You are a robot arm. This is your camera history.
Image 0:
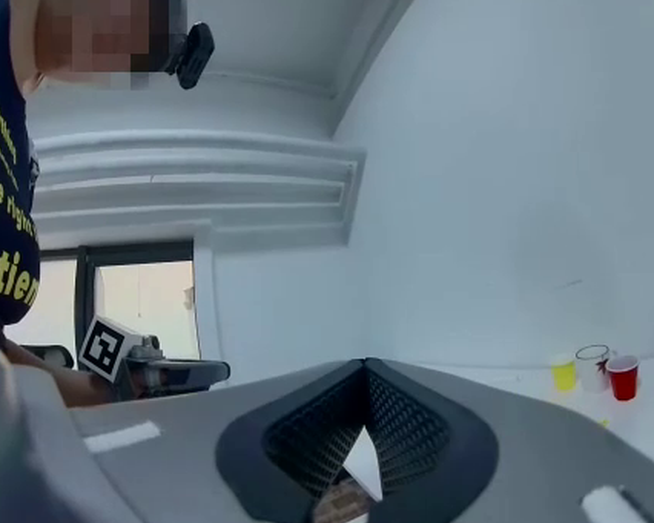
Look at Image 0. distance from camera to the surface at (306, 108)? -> 6.3 feet.
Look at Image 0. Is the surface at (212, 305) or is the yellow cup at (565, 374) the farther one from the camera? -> The surface at (212, 305), by depth.
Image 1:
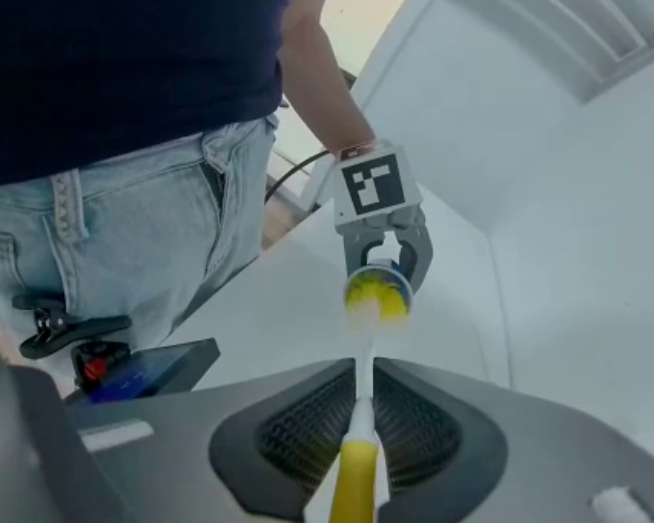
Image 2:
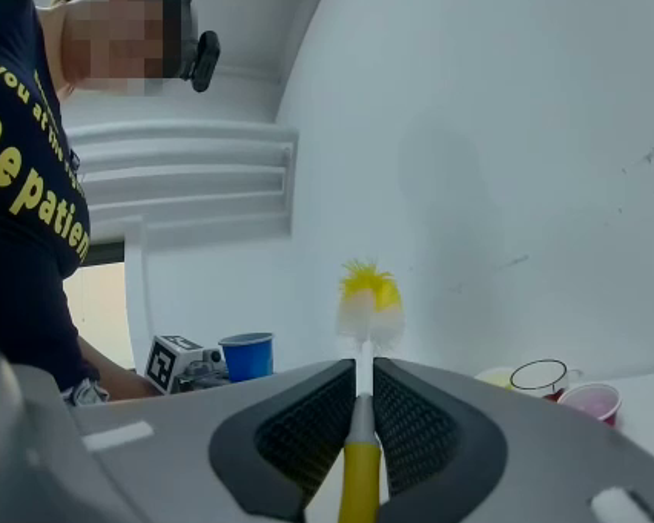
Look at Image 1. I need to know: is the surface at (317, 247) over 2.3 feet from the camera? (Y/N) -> N.
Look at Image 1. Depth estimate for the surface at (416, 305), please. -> The camera is 1.5 feet from the surface at (416, 305).
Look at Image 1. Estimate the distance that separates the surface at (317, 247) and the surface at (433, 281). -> Approximately 1.0 feet.
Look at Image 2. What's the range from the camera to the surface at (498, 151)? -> Approximately 1.1 feet.
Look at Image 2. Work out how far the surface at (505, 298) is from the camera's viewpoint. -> 1.3 feet.
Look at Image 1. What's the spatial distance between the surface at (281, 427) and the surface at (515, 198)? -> 4.2 feet
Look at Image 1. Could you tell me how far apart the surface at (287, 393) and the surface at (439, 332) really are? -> Estimated: 1.5 feet.
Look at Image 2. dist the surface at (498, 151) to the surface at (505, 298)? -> They're about 1.0 feet apart.
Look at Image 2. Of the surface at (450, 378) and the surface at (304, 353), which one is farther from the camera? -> Farther: the surface at (304, 353)
